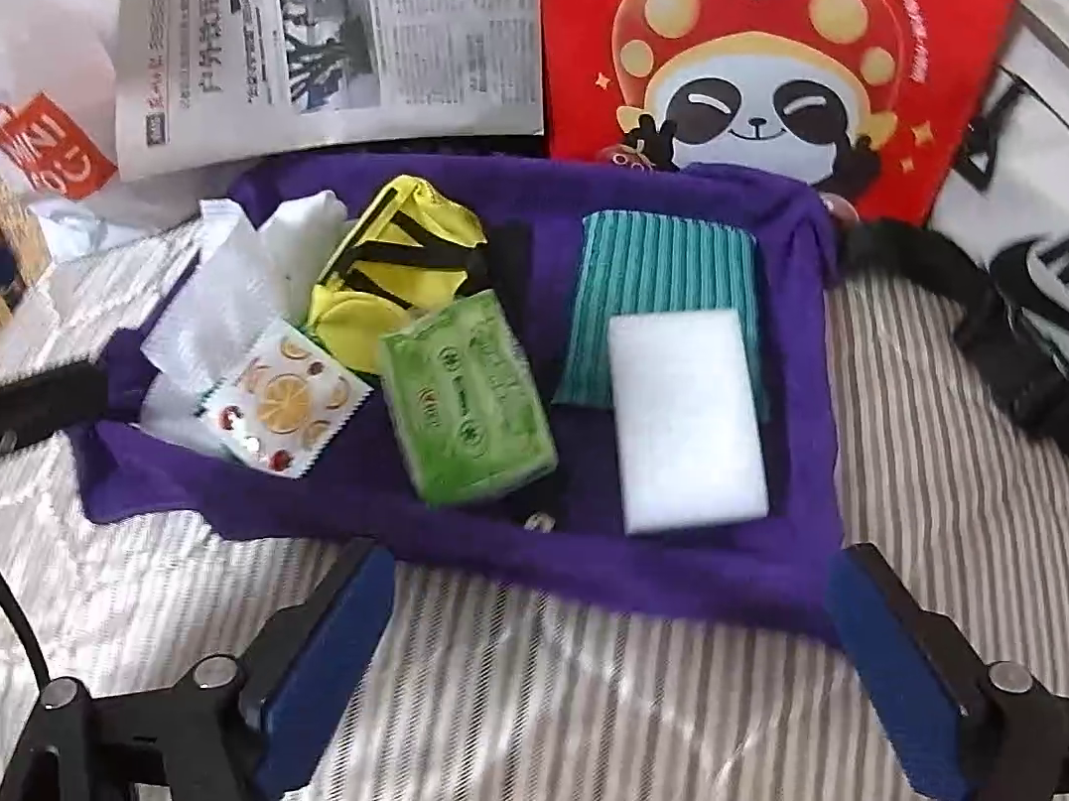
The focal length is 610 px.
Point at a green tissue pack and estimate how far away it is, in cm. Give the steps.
Position in the image: (470, 426)
Edge pixels: (394, 428), (532, 379)
Span in the image = √((532 − 394)² + (428 − 379)²) = 146 px
Physical span ≈ 5.7 cm
Depth = focal length × physical span ÷ span in the image = 610 × 5.7 ÷ 146 = 23.8 cm
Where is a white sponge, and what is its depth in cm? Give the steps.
Position in the image: (680, 367)
Edge pixels: (677, 313), (697, 526)
Span in the image = √((697 − 677)² + (526 − 313)²) = 214 px
Physical span ≈ 7.9 cm
Depth = focal length × physical span ÷ span in the image = 610 × 7.9 ÷ 214 = 22.5 cm
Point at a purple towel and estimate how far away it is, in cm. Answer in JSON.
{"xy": [757, 574], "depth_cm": 18.9}
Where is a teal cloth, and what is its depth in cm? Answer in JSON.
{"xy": [641, 260], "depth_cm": 29.0}
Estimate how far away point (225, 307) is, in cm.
24.9
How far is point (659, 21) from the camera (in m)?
0.258
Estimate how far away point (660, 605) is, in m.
0.207
